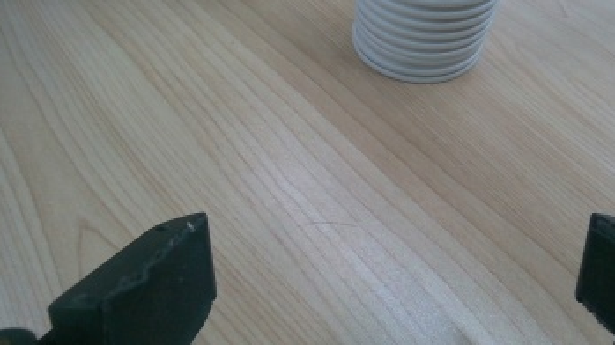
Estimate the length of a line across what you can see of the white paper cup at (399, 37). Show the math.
Actual size ≈ 6.7 cm
Edge pixels: (353, 37), (483, 37)
Apparent size = 483 - 353 = 130 px
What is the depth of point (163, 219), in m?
0.153
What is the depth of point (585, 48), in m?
0.222
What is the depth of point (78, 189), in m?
0.159
